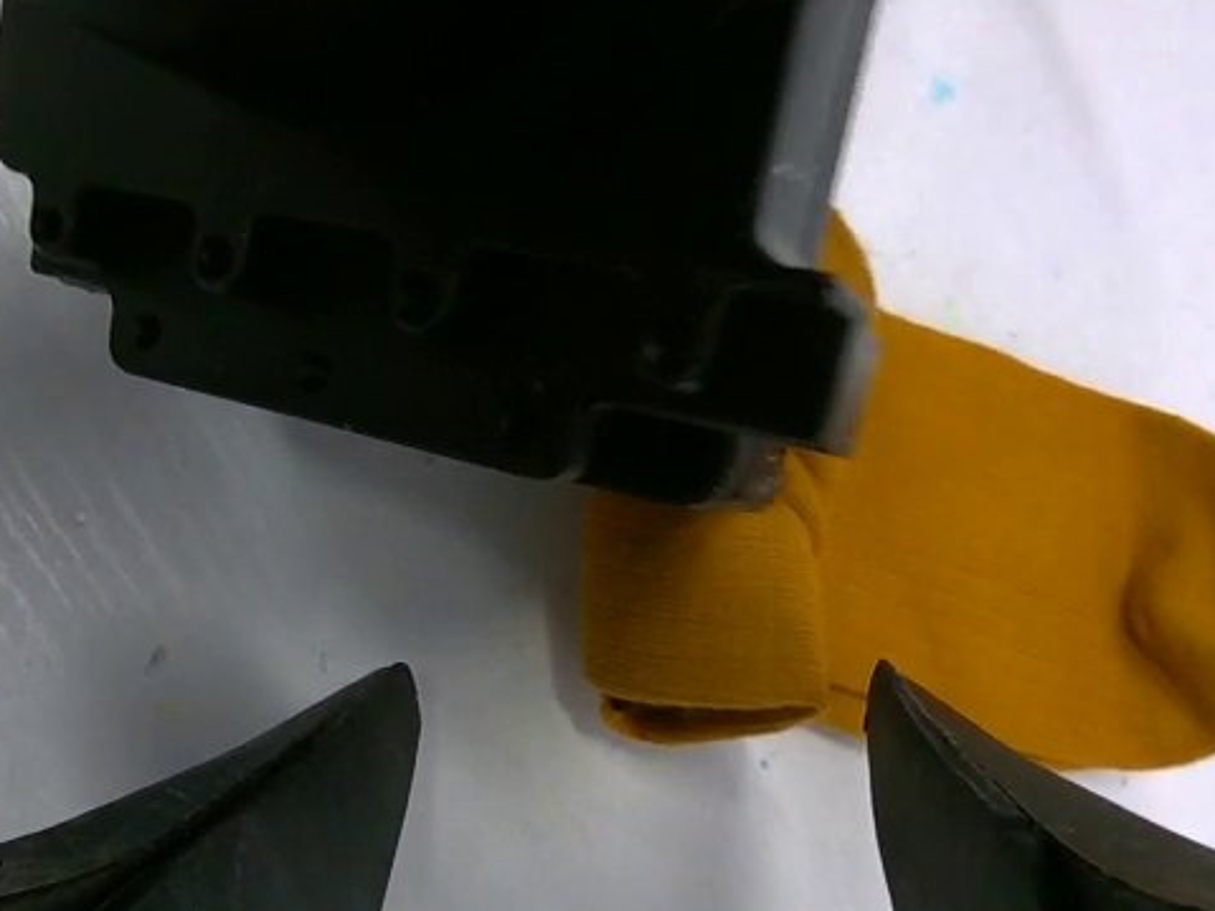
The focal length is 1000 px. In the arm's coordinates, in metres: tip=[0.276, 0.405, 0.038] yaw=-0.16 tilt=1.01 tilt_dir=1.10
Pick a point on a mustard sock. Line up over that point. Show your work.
Mustard sock: at (1053, 551)
Spot straight below the gripper: (624, 695)
Offset right in the image ≈ 0.102 m
Offset up in the image ≈ 0.027 m
Image right, in the arm's axes = (cos(yaw), sin(yaw)) = (cos(-0.16), sin(-0.16)) = (0.987, -0.159)
Image up, in the arm's axes = (-sin(yaw), cos(yaw)) = (0.159, 0.987)
Move = offset right * image right + offset up * image up = 0.102 * (0.987, -0.159) + 0.027 * (0.159, 0.987) = (0.105, 0.010) m
New position = tip + move = (0.276, 0.405) + (0.105, 0.010) = (0.381, 0.415) m
Distance to move = sqrt(0.105^2 + 0.010^2) = 0.105 m
Lined up before moving (within 0.02 m)? 0.105 >= 0.02, so no
